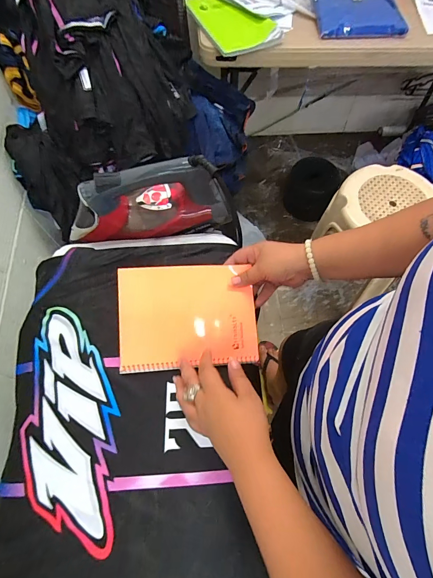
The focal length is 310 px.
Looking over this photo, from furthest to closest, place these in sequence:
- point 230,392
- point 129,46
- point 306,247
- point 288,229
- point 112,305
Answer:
point 288,229 > point 129,46 > point 112,305 > point 306,247 > point 230,392

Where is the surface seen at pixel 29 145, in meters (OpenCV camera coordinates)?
(-0.410, -0.313, 0.784)

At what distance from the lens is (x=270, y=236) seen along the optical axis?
4.865ft

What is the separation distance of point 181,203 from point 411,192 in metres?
0.744

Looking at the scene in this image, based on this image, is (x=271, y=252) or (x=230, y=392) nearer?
(x=230, y=392)

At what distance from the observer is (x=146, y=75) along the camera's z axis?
765 mm

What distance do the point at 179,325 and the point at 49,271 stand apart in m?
0.256

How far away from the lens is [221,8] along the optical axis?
91.6 centimetres

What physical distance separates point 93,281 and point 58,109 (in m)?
0.446

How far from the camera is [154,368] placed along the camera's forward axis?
45.9cm

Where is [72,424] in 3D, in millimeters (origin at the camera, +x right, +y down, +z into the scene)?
(-192, 188, 434)

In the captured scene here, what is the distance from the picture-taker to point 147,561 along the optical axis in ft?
1.133

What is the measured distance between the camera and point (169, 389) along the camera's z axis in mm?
447

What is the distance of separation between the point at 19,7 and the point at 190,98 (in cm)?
37.6

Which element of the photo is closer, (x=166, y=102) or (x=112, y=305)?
(x=112, y=305)

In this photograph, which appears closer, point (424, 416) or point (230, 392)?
point (424, 416)

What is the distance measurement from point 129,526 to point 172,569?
70mm

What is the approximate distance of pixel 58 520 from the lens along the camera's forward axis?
1.247ft

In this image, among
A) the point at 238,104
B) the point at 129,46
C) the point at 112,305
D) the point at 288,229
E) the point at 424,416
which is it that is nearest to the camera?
the point at 424,416

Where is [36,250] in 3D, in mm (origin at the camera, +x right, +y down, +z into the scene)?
(-442, -88, 851)

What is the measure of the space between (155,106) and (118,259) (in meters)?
0.438

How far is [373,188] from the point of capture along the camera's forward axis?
3.028 ft

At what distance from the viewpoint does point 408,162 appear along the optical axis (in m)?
1.086
